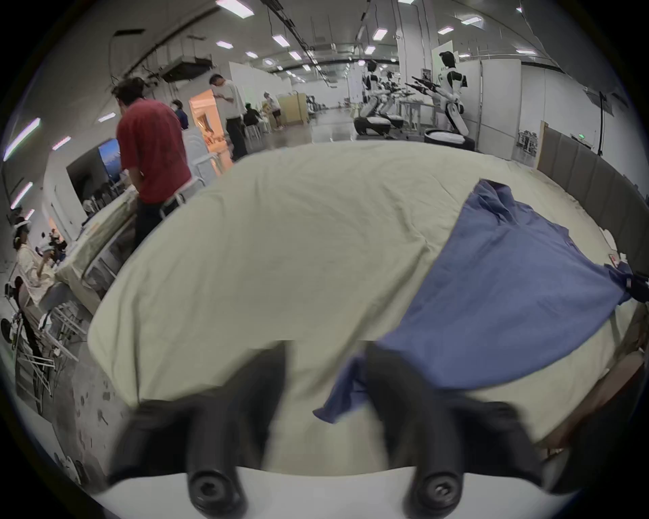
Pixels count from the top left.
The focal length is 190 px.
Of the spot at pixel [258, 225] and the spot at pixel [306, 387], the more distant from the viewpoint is the spot at pixel [258, 225].
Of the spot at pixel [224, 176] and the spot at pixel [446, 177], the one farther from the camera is the spot at pixel [224, 176].
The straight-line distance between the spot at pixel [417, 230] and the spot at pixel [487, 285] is 14.2 centimetres.
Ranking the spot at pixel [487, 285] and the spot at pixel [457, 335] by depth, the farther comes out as the spot at pixel [487, 285].
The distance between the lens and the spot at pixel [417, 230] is 29.0 centimetres.
